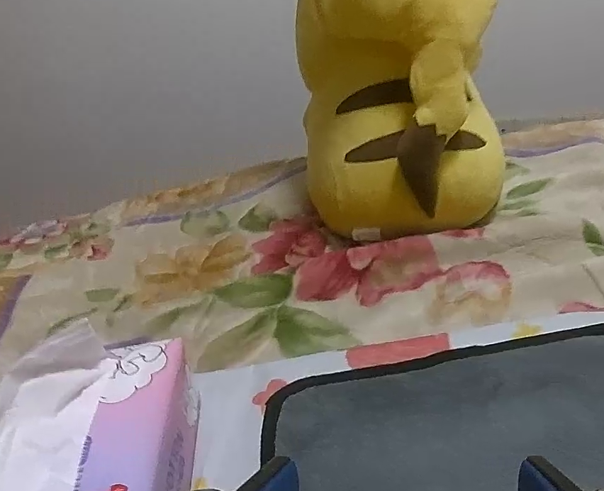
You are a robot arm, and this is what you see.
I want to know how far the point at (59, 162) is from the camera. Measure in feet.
5.2 ft
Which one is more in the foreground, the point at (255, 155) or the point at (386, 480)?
the point at (386, 480)
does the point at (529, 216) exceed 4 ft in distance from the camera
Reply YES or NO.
NO
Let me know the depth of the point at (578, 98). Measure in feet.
5.2 ft
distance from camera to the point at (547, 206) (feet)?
2.0 ft
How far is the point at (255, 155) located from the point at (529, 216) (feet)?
3.7 ft
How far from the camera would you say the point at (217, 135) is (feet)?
5.3 ft
